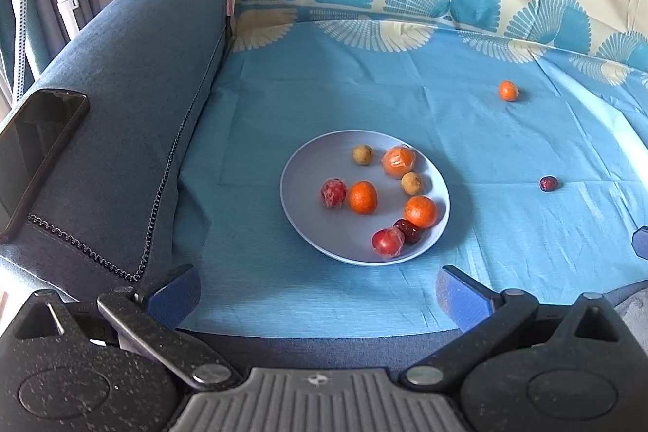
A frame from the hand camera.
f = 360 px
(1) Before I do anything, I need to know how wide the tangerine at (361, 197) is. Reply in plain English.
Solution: 3.3 cm wide.
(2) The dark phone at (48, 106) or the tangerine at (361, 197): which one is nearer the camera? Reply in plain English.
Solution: the dark phone
